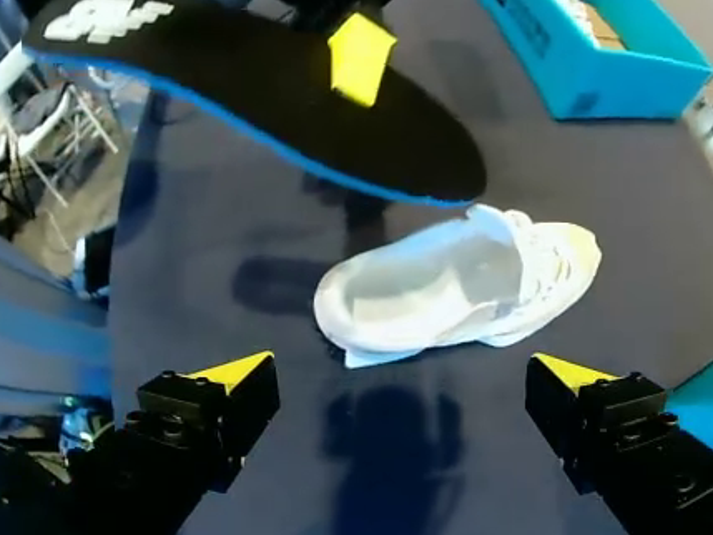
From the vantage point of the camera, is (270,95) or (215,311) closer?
(270,95)

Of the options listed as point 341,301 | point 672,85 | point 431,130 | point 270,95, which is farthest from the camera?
point 672,85

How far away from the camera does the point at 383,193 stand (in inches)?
5.26

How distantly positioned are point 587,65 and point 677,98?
244mm

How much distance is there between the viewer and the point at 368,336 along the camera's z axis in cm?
25.8

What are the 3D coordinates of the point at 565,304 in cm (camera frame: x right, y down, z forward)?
(20.0, 4.1, 29.4)

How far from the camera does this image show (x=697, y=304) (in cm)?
30.5

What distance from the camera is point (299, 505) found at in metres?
0.30

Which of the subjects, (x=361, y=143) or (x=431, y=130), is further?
(x=431, y=130)

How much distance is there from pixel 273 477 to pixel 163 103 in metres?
0.56

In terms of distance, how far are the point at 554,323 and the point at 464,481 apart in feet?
0.63

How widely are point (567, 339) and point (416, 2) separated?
0.62 metres

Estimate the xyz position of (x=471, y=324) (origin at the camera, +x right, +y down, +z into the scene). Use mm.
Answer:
(85, 44, 250)

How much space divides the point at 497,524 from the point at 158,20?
465mm

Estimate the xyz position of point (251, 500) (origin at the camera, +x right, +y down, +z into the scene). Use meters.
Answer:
(-0.120, 0.252, 0.304)

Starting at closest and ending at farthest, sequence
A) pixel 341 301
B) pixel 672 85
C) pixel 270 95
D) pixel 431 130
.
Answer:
1. pixel 270 95
2. pixel 431 130
3. pixel 341 301
4. pixel 672 85

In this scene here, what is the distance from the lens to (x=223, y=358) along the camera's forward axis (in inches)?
13.89

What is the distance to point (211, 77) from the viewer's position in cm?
10.4

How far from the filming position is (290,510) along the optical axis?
299mm

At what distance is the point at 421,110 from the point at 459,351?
0.24 m

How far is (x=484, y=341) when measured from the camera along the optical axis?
0.33 m

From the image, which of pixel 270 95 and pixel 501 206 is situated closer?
pixel 270 95

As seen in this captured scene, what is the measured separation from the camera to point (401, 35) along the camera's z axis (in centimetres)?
47.7
